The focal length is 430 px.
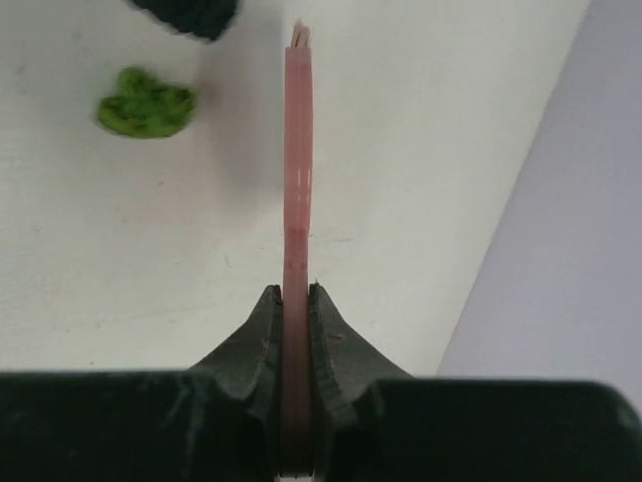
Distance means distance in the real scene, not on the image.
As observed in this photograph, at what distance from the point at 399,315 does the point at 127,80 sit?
364mm

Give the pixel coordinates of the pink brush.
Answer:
(298,151)

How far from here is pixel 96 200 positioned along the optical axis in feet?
0.76

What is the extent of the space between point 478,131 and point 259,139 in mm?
231

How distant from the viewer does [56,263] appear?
0.766ft

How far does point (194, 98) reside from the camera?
23.6 cm

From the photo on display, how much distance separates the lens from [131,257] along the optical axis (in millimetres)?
259

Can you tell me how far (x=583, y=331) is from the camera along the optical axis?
0.49 meters

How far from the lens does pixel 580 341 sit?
1.625 ft

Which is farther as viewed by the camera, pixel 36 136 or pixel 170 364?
pixel 170 364

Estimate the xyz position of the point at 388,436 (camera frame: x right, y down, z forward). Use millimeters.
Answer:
(5, 14, 31)

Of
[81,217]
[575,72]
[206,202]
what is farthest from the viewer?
[575,72]

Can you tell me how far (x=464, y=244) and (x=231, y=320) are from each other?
0.28 metres

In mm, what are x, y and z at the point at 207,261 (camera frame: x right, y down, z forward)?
(-78, 14, 294)

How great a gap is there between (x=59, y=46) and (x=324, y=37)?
0.485 feet

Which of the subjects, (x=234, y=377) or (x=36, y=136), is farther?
(x=36, y=136)

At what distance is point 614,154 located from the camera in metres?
0.44

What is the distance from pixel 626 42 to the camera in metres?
0.41
